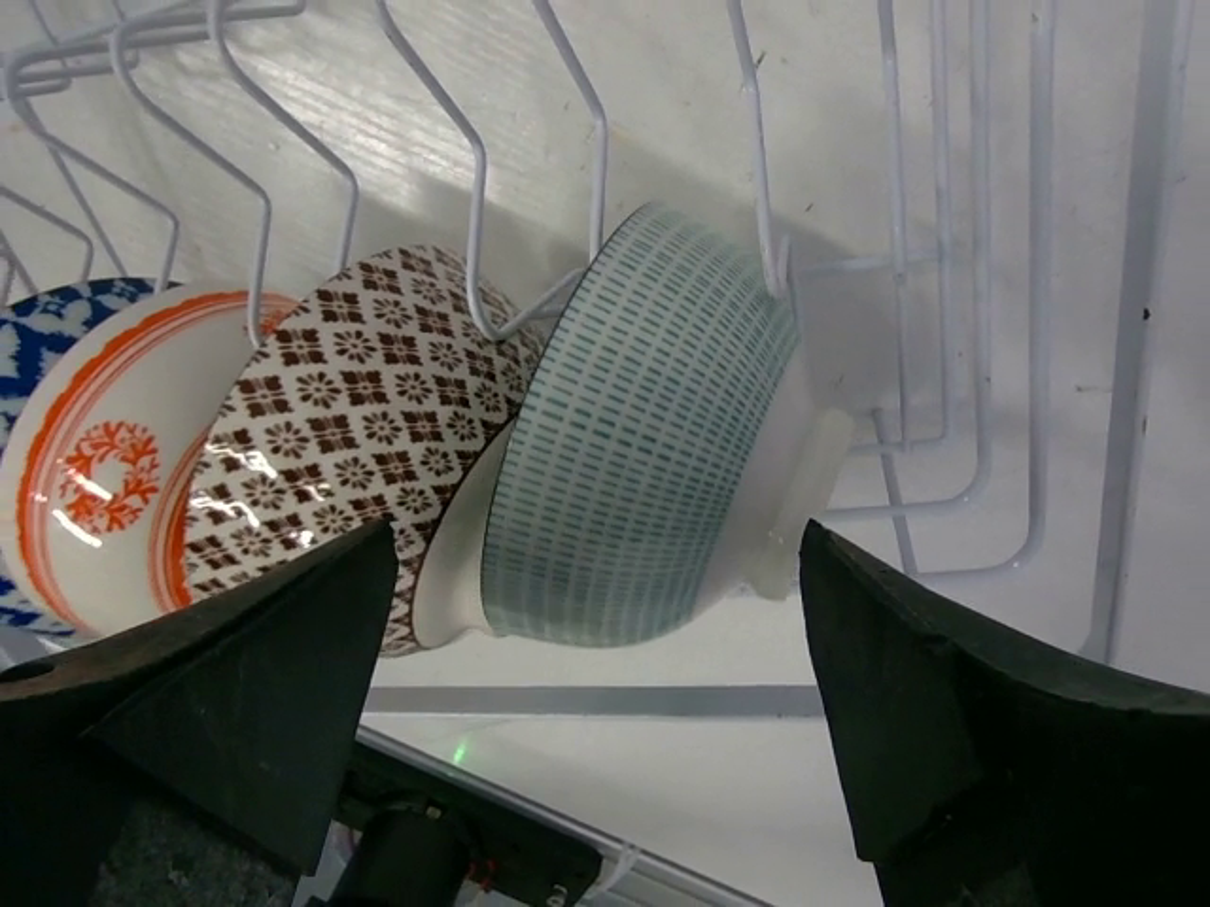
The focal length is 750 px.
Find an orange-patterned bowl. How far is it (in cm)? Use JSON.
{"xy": [106, 435], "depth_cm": 16.9}
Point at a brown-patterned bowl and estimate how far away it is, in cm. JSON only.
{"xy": [367, 407], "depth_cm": 15.5}
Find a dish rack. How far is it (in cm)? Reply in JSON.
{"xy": [110, 46], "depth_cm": 24.2}
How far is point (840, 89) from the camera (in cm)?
20.8
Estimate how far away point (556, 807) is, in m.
0.410
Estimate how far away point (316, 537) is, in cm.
15.5
